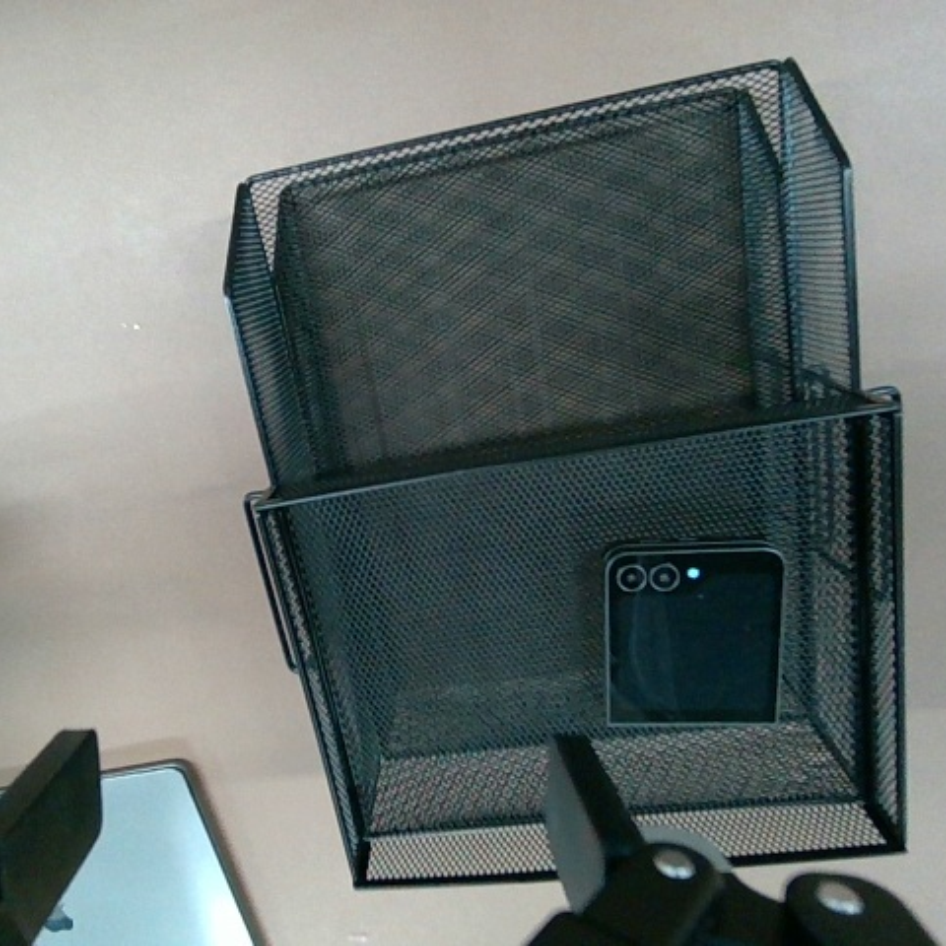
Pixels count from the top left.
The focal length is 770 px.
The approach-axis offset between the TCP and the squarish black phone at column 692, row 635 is 0.152 meters.
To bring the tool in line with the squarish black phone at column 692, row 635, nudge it right.
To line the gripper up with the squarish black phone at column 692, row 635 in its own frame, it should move 0.143 meters to the right and 0.025 meters down.
